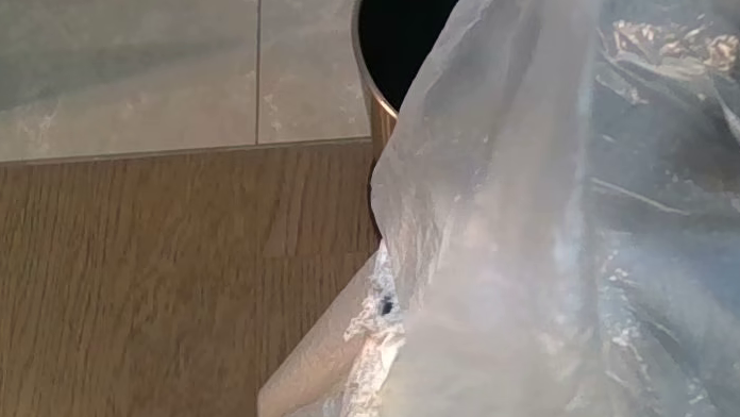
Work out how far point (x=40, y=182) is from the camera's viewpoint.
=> The distance from the camera to point (x=40, y=182) is 79.7 cm.
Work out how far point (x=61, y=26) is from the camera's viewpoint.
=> The distance from the camera to point (x=61, y=26) is 87.7 cm.
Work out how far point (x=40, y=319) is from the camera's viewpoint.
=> The distance from the camera to point (x=40, y=319) is 73.6 cm.
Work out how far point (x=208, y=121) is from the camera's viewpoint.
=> The distance from the camera to point (x=208, y=121) is 80.9 cm.
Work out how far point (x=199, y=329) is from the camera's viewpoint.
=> The distance from the camera to point (x=199, y=329) is 72.0 cm.
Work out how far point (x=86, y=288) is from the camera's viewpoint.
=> The distance from the camera to point (x=86, y=288) is 74.6 cm.
